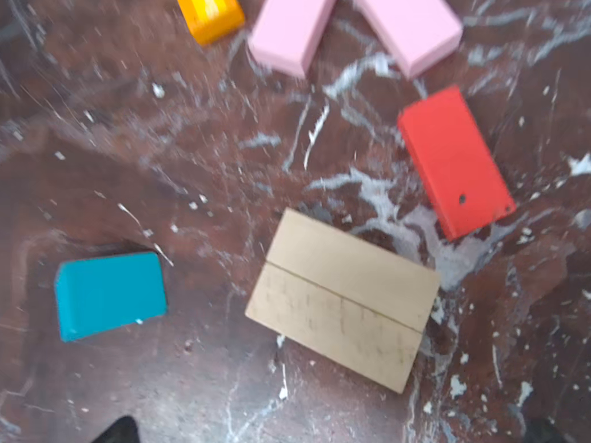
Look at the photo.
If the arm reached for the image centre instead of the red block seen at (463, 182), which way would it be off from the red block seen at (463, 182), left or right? left
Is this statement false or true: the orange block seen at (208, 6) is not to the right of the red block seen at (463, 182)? true
